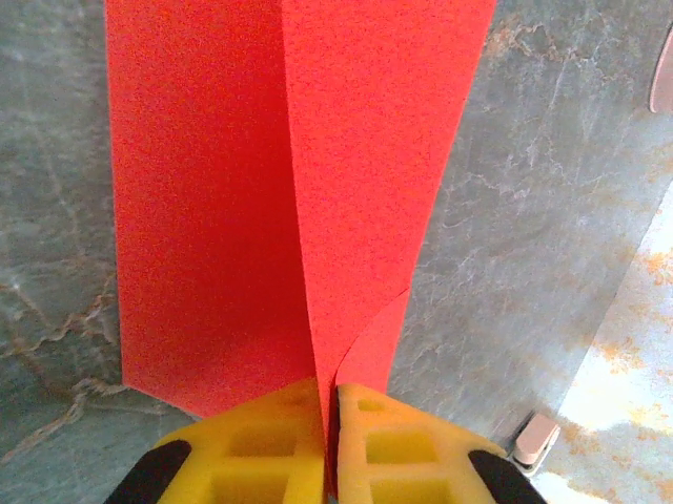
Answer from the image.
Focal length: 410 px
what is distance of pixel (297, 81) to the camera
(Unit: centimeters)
8.4cm
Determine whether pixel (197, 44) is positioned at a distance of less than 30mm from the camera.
no
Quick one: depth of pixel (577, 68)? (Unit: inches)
7.4in
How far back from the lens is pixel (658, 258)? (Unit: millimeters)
582mm
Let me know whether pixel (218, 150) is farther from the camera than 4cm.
yes
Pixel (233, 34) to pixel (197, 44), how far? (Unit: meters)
0.007m
